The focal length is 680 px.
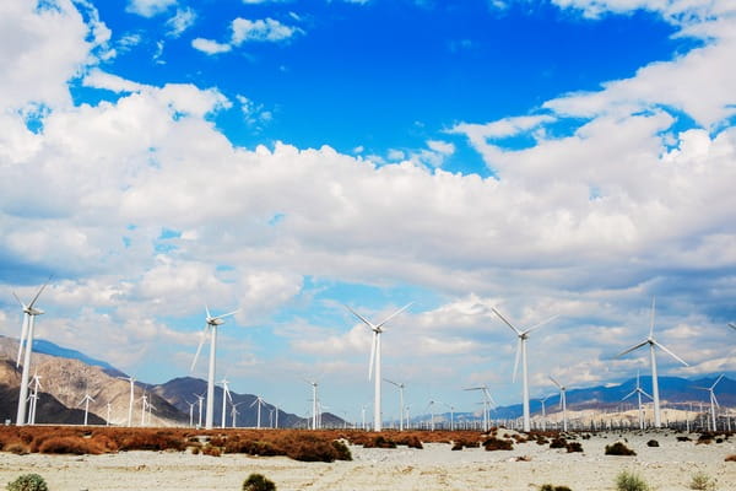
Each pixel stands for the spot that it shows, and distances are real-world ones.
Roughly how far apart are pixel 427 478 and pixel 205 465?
11832mm

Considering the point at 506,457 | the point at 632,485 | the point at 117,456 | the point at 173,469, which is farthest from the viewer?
the point at 506,457

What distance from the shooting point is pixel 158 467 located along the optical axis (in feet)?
111

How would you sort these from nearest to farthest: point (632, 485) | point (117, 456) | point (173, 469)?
point (632, 485) < point (173, 469) < point (117, 456)

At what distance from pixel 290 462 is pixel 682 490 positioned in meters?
20.7

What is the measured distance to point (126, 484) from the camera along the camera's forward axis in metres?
26.1

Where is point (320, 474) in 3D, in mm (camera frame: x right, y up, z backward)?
(-2221, -10761, -31969)

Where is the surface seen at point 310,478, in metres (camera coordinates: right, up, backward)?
(-2.51, -10.21, -29.86)

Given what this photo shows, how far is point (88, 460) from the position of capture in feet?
115

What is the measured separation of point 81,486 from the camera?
2527cm

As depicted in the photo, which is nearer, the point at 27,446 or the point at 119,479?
the point at 119,479

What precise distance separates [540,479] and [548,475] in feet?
7.13

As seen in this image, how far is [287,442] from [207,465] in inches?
340

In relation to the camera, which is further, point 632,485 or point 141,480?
point 141,480

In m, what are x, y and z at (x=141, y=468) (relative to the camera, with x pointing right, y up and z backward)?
(-10.80, -10.63, -32.44)

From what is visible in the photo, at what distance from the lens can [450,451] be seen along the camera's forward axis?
184 ft

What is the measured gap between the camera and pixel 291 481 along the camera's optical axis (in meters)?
28.0

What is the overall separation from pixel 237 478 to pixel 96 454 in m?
13.9

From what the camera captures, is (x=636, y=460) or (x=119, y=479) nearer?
(x=119, y=479)

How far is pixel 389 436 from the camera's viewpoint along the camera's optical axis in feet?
225

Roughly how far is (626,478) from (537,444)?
43753 millimetres

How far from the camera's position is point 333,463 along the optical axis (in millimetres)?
39250

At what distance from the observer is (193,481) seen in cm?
2788
